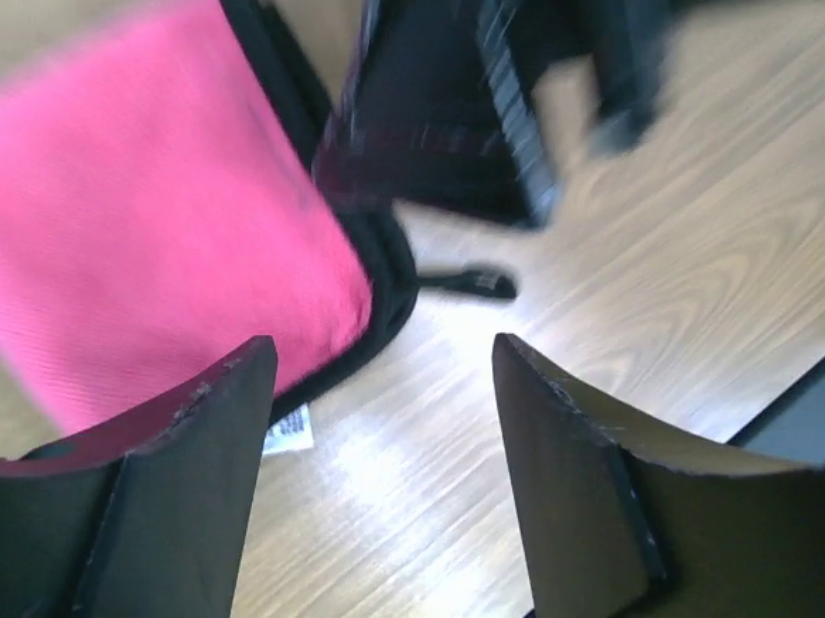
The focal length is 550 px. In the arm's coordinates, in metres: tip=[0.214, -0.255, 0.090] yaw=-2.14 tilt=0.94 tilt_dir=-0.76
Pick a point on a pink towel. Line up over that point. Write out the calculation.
Pink towel: pixel (130, 218)
Spot straight below the gripper: (334, 325)
Error right in the image: about -0.078 m
Error up in the image: about 0.042 m
Image right, in the arm's axes = (cos(yaw), sin(yaw)) = (cos(-2.14), sin(-2.14)) = (-0.539, -0.842)
Image up, in the arm's axes = (-sin(yaw), cos(yaw)) = (0.842, -0.539)
Move = error right * image right + error up * image up = -0.078 * (-0.539, -0.842) + 0.042 * (0.842, -0.539) = (0.077, 0.043) m
New position = tip + move = (0.214, -0.255) + (0.077, 0.043) = (0.291, -0.212) m
Distance to move = sqrt(0.077^2 + 0.043^2) = 0.088 m
Already lined up (within 0.02 m)? 0.088 >= 0.02, so no
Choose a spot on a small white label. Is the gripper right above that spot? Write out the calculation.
Small white label: pixel (290, 434)
Spot straight below the gripper: (334, 325)
Error right in the image: about -0.017 m
Error up in the image: about -0.044 m
Image right, in the arm's axes = (cos(yaw), sin(yaw)) = (cos(-2.14), sin(-2.14)) = (-0.539, -0.842)
Image up, in the arm's axes = (-sin(yaw), cos(yaw)) = (0.842, -0.539)
Move = error right * image right + error up * image up = -0.017 * (-0.539, -0.842) + (-0.044) * (0.842, -0.539) = (-0.028, 0.038) m
New position = tip + move = (0.214, -0.255) + (-0.028, 0.038) = (0.186, -0.217) m
Distance to move = sqrt((-0.028)^2 + 0.038^2) = 0.047 m
Lined up (within 0.02 m)? 0.047 >= 0.02, so no
